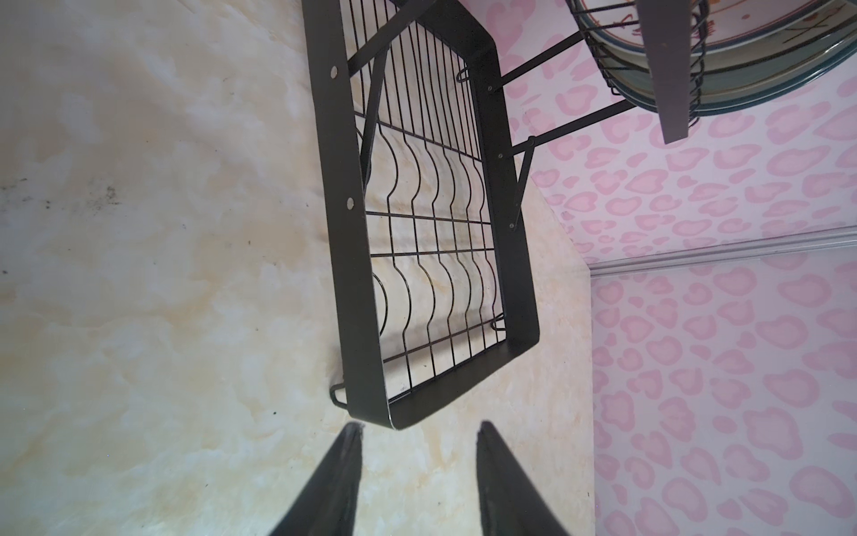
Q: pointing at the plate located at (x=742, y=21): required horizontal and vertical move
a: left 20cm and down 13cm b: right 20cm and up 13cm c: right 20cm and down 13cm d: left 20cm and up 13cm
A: b
